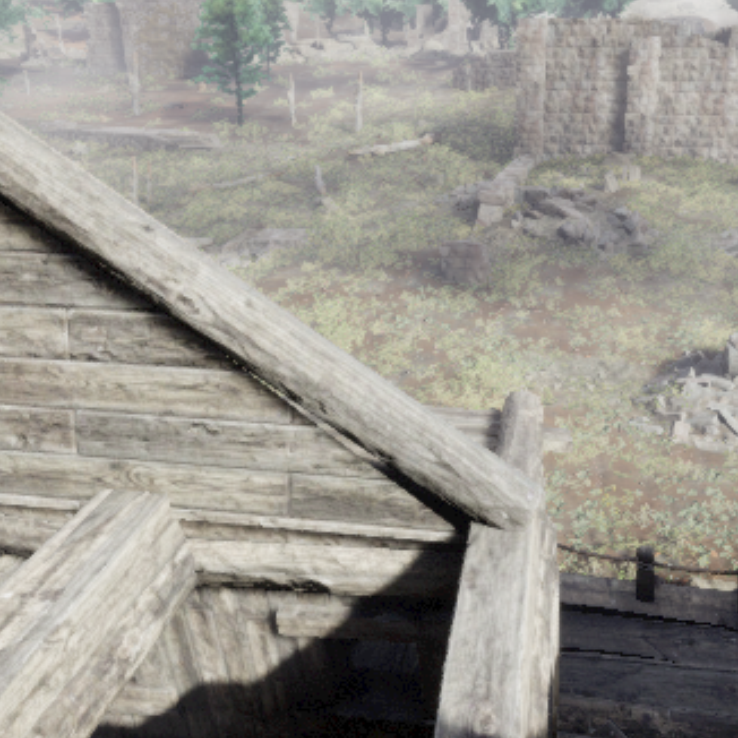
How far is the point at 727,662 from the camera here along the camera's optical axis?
742 centimetres

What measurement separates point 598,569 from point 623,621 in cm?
337

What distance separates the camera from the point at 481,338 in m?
17.8

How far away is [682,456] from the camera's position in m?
13.5

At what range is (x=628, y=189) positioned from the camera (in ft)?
86.1

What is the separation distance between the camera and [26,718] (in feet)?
13.6

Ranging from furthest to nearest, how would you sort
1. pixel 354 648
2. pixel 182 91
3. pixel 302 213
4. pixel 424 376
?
pixel 182 91, pixel 302 213, pixel 424 376, pixel 354 648

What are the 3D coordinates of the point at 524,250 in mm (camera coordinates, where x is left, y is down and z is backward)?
(-4837, -3713, -21653)

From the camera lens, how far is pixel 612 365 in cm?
1658

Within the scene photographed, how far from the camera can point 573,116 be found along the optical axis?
103 ft

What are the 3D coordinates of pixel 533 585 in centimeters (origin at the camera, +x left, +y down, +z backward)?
(-102, 130, -445)

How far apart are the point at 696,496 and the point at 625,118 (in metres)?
23.2

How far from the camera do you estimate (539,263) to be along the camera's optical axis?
2098 cm

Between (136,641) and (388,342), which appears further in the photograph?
(388,342)

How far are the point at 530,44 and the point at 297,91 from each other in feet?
107

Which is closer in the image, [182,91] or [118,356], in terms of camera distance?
[118,356]

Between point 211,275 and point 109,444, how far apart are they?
59.7 inches

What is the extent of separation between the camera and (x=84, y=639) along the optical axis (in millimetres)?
4549

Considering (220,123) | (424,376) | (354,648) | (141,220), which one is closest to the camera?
(141,220)

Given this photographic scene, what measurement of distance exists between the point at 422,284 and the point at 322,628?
50.8 ft

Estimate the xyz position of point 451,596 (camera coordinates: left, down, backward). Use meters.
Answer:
(-0.61, 1.56, -5.19)

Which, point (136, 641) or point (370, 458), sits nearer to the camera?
point (136, 641)

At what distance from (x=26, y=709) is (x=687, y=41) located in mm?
33098
